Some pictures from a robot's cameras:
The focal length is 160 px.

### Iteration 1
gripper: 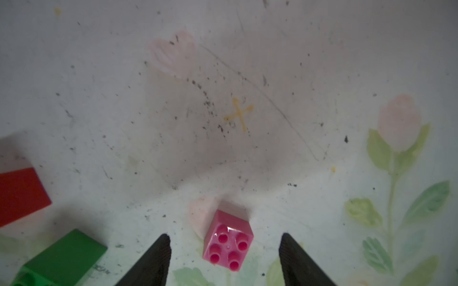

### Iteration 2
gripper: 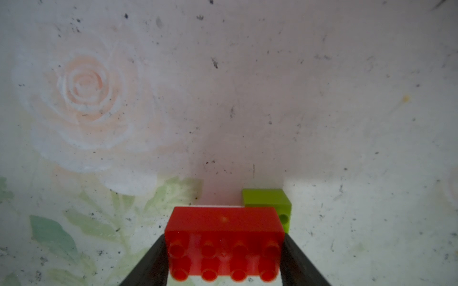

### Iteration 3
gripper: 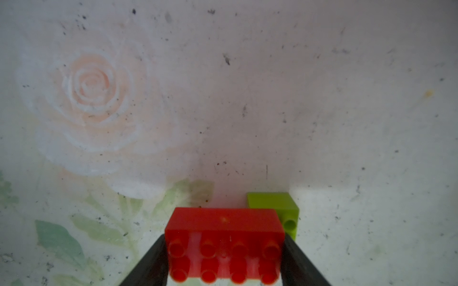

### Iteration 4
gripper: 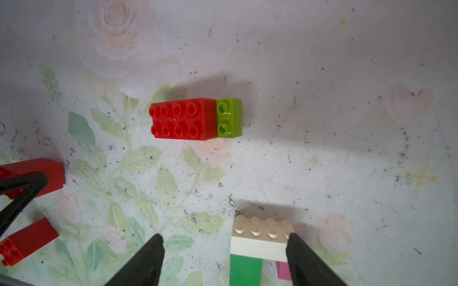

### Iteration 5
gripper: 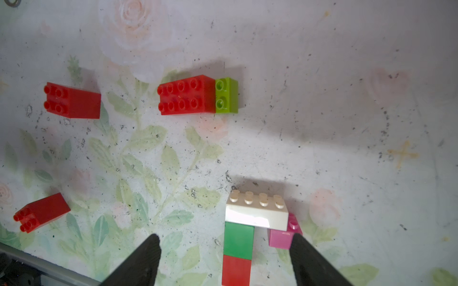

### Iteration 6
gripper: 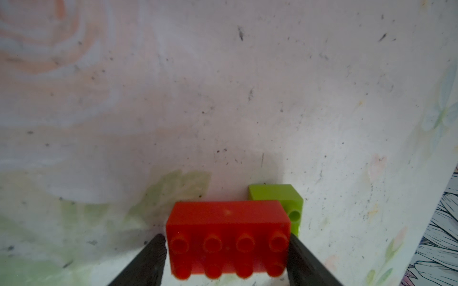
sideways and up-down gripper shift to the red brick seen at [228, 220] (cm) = 0.1 to the right, then 1.9 up
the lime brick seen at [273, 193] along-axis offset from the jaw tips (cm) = 2.5
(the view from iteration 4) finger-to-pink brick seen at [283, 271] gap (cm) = 9.8
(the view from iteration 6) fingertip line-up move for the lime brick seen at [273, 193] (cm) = 3.3 to the right, then 1.2 up
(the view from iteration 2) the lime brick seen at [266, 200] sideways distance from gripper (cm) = 2.8 to the right
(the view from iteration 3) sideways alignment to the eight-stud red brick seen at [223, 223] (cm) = 0.1 to the left
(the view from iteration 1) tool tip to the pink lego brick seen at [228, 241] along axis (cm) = 2.0
